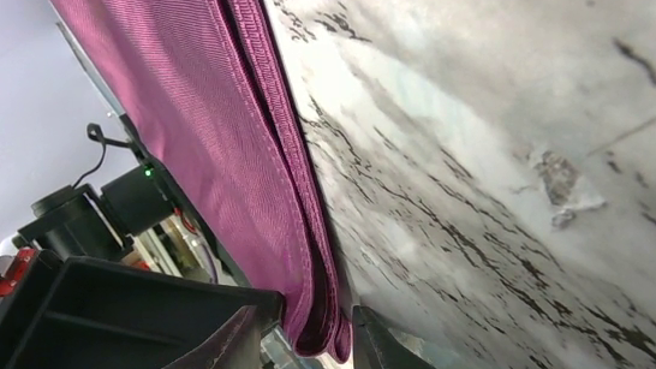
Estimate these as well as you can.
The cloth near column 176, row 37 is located nine centimetres from the end effector's fingertips.
